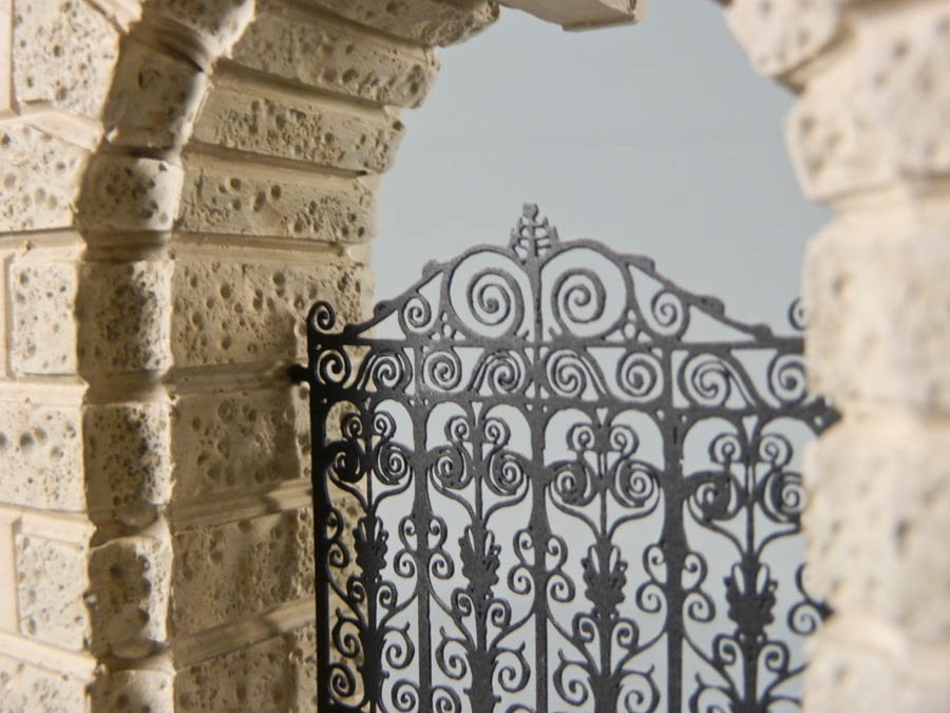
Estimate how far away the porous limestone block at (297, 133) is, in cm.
31.0
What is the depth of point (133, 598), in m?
0.27
